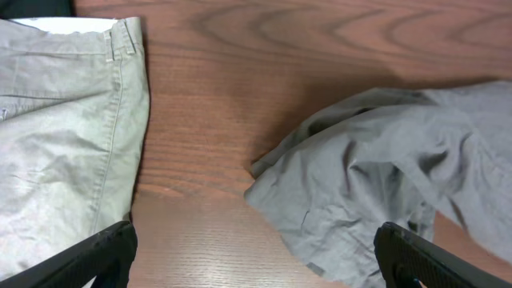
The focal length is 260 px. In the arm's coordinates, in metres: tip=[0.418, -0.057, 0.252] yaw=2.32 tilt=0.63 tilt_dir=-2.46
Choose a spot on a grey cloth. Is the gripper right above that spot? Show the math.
Grey cloth: pixel (398, 155)
Going straight down, the gripper lands at: (247, 204)
Error right in the picture: about 0.145 m
Error up in the picture: about 0.050 m
Picture right, in the arm's axes = (cos(yaw), sin(yaw)) = (cos(2.32), sin(2.32)) = (-0.681, 0.732)
Picture up, in the arm's axes = (-sin(yaw), cos(yaw)) = (-0.732, -0.681)
Move = error right * picture right + error up * picture up = 0.145 * (-0.681, 0.732) + 0.050 * (-0.732, -0.681) = (-0.135, 0.072) m
Target = tip + move = (0.418, -0.057) + (-0.135, 0.072) = (0.283, 0.015) m
Distance to move = sqrt((-0.135)^2 + 0.072^2) = 0.153 m
Lined up (within 0.02 m)? 0.153 >= 0.02, so no
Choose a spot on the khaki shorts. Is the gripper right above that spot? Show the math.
Khaki shorts: pixel (75, 97)
Going straight down, the gripper lands at: (247, 204)
Error right in the picture: about -0.226 m
Error up in the picture: about 0.133 m
Picture right, in the arm's axes = (cos(yaw), sin(yaw)) = (cos(2.32), sin(2.32)) = (-0.681, 0.732)
Picture up, in the arm's axes = (-sin(yaw), cos(yaw)) = (-0.732, -0.681)
Move = error right * picture right + error up * picture up = -0.226 * (-0.681, 0.732) + 0.133 * (-0.732, -0.681) = (0.057, -0.256) m
Target = tip + move = (0.418, -0.057) + (0.057, -0.256) = (0.475, -0.313) m
Distance to move = sqrt(0.057^2 + (-0.256)^2) = 0.262 m
Lined up (within 0.02 m)? 0.262 >= 0.02, so no
